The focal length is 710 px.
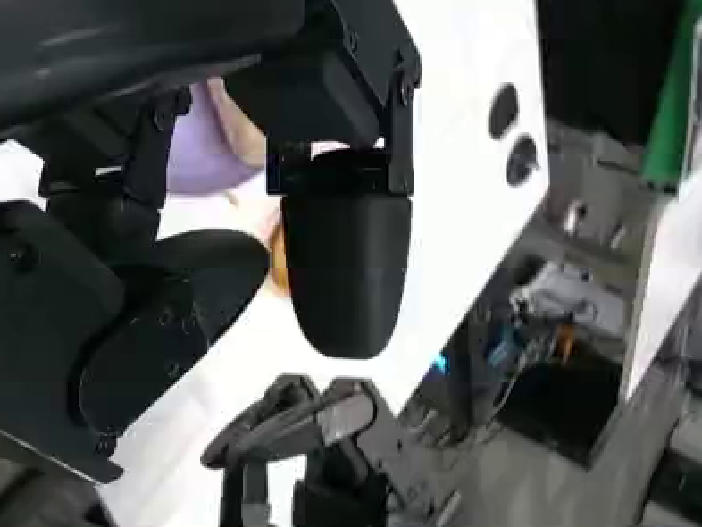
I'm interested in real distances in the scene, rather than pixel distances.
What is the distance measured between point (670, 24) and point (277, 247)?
67.2 centimetres

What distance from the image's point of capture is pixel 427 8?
21.51 inches

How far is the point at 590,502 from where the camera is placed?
4499 millimetres

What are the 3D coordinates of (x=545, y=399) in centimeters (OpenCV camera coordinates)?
(71.6, 50.0, 267.8)

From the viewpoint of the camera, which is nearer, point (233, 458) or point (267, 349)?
point (233, 458)

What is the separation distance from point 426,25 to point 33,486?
1.054 meters

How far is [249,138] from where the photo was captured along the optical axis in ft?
1.309

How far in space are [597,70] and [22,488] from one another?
1141mm

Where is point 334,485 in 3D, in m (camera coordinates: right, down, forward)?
(-0.008, 0.108, 0.350)

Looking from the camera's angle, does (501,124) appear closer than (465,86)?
No

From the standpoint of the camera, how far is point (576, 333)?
103.98 inches

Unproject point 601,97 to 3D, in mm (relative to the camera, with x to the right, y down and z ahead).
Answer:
(363, -243, 1025)

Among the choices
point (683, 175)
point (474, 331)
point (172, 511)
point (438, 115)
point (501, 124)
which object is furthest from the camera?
point (474, 331)

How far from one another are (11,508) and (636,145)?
1.160m

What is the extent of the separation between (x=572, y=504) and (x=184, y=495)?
160.29 inches

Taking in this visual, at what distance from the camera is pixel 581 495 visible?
422.1 cm

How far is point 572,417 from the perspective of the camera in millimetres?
2609

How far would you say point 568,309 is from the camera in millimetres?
2675

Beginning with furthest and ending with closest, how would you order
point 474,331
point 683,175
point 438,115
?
point 474,331
point 683,175
point 438,115

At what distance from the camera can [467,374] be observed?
4.760 ft

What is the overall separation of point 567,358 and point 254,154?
2555 mm

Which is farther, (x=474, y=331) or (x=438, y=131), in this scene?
(x=474, y=331)

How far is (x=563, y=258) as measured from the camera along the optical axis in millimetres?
1500
